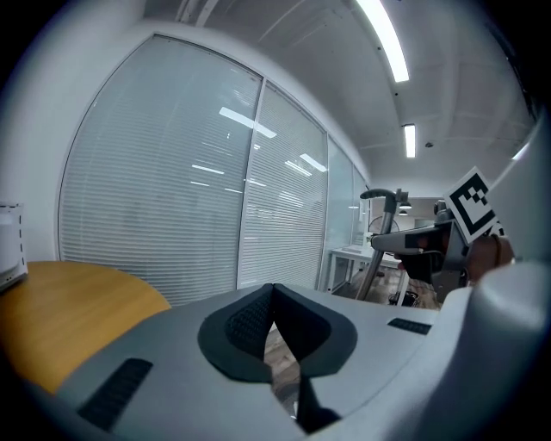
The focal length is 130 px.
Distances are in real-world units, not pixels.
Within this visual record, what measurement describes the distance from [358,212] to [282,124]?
7.256ft

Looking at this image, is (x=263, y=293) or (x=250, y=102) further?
(x=250, y=102)

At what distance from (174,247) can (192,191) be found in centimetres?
29.4

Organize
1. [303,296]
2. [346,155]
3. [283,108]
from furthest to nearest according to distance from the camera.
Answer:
[346,155] > [283,108] > [303,296]

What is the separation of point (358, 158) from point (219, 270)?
3295 mm

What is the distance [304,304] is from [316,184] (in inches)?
54.43

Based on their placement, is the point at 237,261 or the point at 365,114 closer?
the point at 237,261

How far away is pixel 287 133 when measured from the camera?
3.331 feet

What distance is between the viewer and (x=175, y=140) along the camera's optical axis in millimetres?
504

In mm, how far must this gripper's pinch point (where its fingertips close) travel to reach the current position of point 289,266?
1030

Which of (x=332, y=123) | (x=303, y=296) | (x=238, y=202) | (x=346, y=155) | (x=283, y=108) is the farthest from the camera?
(x=346, y=155)

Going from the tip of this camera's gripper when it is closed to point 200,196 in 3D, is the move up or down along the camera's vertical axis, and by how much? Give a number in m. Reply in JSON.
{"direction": "up", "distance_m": 0.180}

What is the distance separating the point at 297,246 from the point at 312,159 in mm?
916

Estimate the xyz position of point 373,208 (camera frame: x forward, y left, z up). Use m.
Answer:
(3.015, -2.686, 0.334)

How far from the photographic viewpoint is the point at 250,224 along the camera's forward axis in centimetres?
81.6

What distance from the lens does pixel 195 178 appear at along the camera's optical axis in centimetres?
59.6

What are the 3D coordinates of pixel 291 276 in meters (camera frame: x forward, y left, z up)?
(1.092, -0.153, -0.496)

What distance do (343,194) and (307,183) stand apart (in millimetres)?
905

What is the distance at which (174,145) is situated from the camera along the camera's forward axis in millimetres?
505

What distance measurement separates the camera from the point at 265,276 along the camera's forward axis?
2.977 ft

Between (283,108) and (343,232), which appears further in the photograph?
(343,232)

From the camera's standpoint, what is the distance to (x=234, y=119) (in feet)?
2.311

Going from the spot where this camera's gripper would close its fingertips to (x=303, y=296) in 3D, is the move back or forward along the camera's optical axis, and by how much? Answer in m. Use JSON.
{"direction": "back", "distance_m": 0.031}

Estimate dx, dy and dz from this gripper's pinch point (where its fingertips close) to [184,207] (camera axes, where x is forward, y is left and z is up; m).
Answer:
(0.458, 0.451, 0.123)

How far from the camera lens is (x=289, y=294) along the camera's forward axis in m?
0.084

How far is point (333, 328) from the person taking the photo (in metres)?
0.047

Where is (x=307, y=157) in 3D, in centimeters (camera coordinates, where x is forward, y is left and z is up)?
(120.7, -33.8, 64.5)
